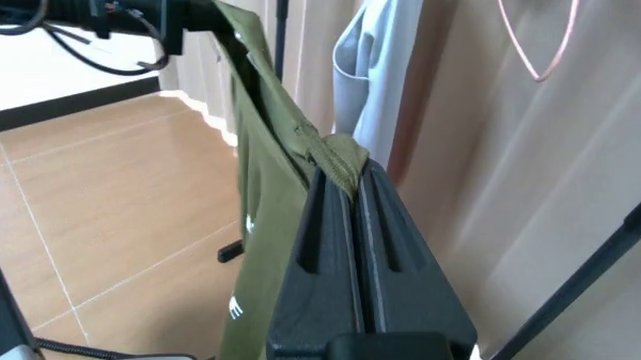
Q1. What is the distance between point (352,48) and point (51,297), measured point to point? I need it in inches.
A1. roughly 48.2in

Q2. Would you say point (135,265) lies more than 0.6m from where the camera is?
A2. yes

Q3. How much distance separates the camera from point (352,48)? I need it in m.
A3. roughly 0.476m

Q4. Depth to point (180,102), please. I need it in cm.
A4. roughly 194.7cm

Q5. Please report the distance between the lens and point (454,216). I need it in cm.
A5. roughly 89.3cm

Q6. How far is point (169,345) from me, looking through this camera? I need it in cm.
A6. roughly 99.9cm

